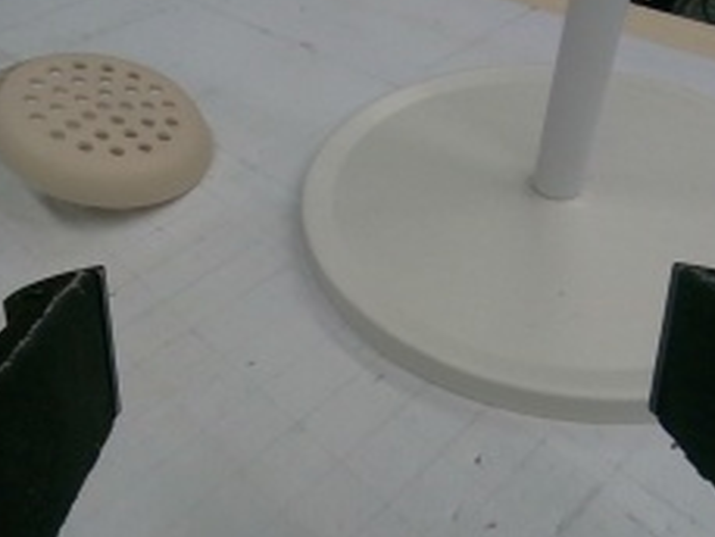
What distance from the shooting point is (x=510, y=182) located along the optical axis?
11.28 inches

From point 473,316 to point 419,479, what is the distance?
0.193 feet

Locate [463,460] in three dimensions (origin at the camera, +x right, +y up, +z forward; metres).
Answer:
(0.031, -0.057, 0.205)

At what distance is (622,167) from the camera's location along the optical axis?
0.958ft

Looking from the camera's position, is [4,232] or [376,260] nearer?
[376,260]

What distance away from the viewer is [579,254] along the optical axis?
0.831ft

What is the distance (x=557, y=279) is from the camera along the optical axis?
0.799ft

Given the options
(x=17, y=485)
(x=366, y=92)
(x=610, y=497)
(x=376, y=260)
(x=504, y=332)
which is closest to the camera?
(x=17, y=485)

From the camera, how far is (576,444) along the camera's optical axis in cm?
20.7

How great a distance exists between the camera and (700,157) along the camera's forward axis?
295 millimetres

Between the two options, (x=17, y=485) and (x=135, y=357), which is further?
(x=135, y=357)

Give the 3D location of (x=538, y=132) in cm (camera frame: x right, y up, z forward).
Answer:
(8.1, 6.1, 31.3)

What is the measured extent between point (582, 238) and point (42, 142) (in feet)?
0.719

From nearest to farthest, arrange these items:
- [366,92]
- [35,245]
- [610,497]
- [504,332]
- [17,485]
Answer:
1. [17,485]
2. [610,497]
3. [504,332]
4. [35,245]
5. [366,92]

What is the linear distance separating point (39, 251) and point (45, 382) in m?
0.228

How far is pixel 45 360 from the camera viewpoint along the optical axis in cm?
7.7

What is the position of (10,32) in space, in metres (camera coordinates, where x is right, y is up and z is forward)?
(-0.239, 0.163, 0.452)

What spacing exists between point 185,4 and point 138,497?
1.243 ft

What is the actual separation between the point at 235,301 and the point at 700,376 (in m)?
0.186

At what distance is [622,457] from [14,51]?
0.425 m

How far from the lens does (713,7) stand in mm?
1694

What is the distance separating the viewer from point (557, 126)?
0.260 metres

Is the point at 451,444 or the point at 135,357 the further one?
the point at 135,357
